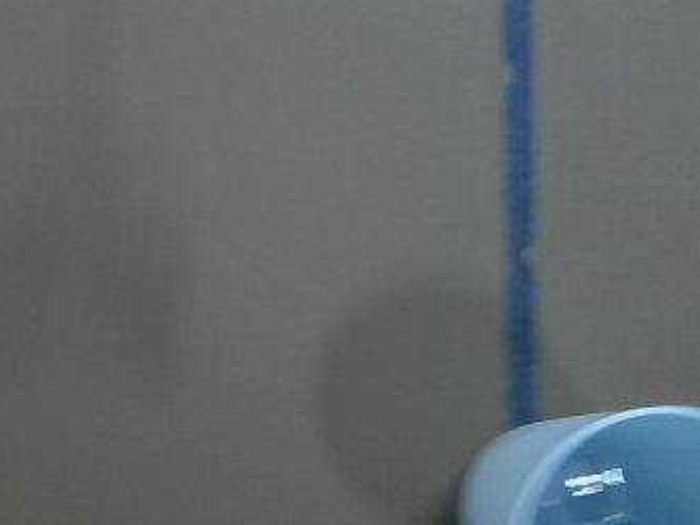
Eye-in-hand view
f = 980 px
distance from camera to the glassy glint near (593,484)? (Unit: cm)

31.1 cm.

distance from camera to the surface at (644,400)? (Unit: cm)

32.6 cm.

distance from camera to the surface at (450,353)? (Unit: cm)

31.9 cm.

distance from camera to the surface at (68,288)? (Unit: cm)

30.4 cm.

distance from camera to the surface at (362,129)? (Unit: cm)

32.1 cm.

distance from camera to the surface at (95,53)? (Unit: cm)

31.1 cm.

